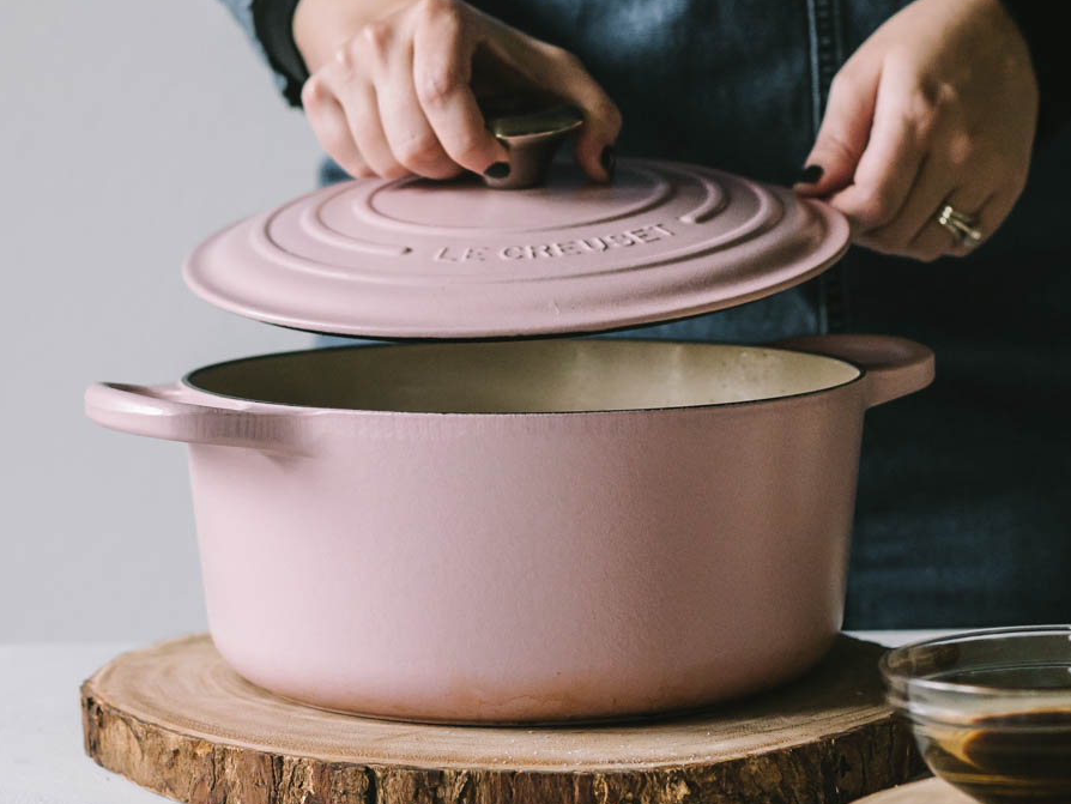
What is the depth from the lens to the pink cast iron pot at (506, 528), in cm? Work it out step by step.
Edges: (83, 395), (933, 379)
True size across the view ≈ 32.3 cm
Apparent size = √((933 - 83)² + (395 - 379)²) = 850 px
Focal length ≈ 1810 px
Depth = focal length · true size / apparent size = 1810 · 32.3 / 850 = 68.8 cm
